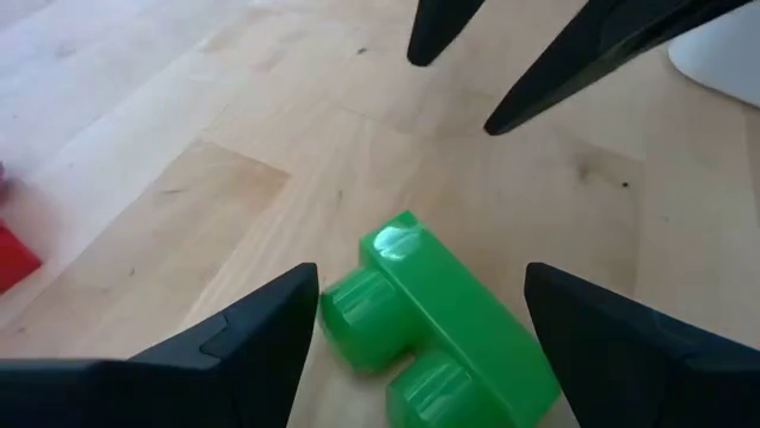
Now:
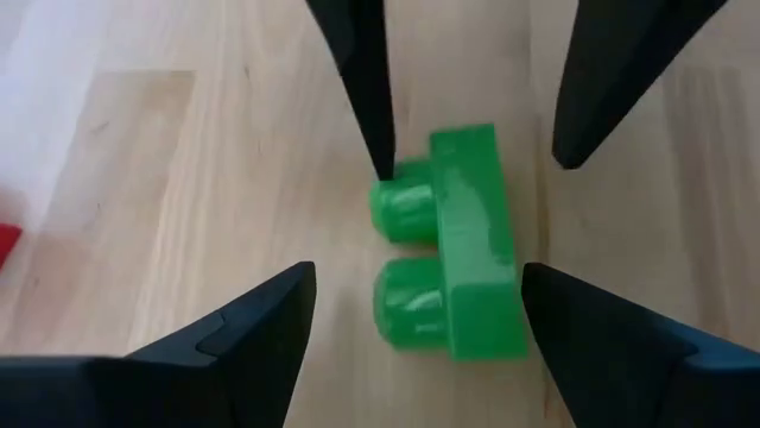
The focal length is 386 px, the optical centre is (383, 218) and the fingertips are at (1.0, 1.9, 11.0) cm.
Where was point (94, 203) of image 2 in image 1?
[128, 267]
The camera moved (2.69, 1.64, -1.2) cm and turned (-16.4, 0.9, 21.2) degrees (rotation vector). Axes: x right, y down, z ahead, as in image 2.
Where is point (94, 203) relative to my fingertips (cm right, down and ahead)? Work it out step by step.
Match in image 1: (128, 267)
Lens distortion: small
With the camera's turn undone = (128, 267) rotated by (16.4, -0.9, -21.2) degrees = (141, 247)
Disparity in x = 141 - 94 = 47 px
Pixels from centre = 141 - 383 = -242 px
Depth = (focal length × move right - pixels from centre × move ahead) / disparity = (386 × 2.69 - (-242) × (-1.2)) / 47 = (1038.34 - 290.4) / 47 = 747.94 / 47 = 15.9 cm
Right of the camera = (x - centre x) × depth / focal length = (94 - 383) × 15.9 / 386 = -11.9 cm
Down from the camera = (y - centre y) × depth / focal length = (203 - 218) × 15.9 / 386 = -0.6 cm
Offset = (right, down, depth) - fingertips = (-11.9, -0.6, 15.9) - (1.0, 1.9, 11.0) = (-12.9, -2.5, 4.9) cm
Is that point where the fingertips would close? no
